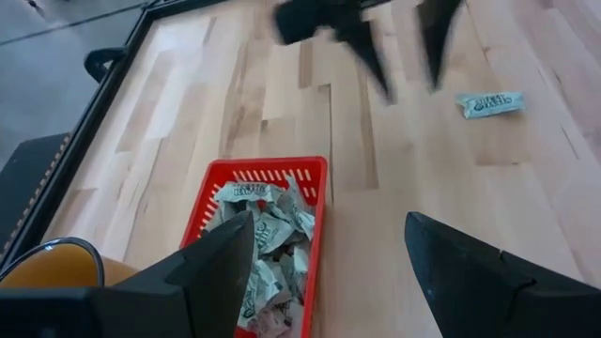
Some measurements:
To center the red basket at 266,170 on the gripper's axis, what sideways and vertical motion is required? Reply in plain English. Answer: The sideways and vertical offset from the gripper's axis to the red basket at 266,170 is 0.044 m to the left and 0.037 m down.
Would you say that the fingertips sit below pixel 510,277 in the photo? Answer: No.
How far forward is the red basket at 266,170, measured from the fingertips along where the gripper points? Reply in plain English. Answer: The gripper's remaining advance to be level with the red basket is 0.160 m.
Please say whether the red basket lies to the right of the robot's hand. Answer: no
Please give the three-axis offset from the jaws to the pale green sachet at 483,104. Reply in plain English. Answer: The displacement from the fingertips to the pale green sachet at 483,104 in the end-effector frame is 0.165 m to the right, 0.016 m up and 0.205 m forward.
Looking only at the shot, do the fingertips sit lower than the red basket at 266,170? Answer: Yes.
